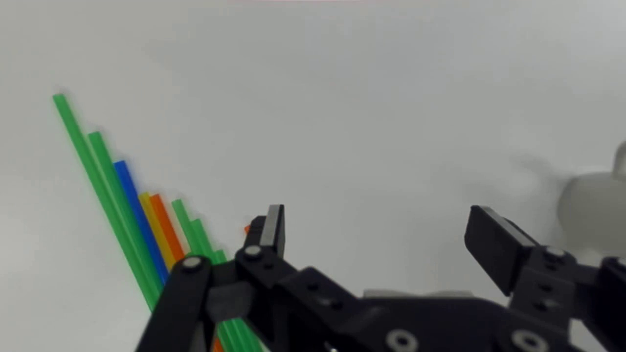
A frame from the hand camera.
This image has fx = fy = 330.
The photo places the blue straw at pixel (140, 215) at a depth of 0.275 metres.
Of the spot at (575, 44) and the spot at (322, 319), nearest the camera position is the spot at (322, 319).
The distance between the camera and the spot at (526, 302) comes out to 0.084 metres.
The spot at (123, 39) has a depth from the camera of 0.255 metres.
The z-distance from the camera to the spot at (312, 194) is 0.278 metres.
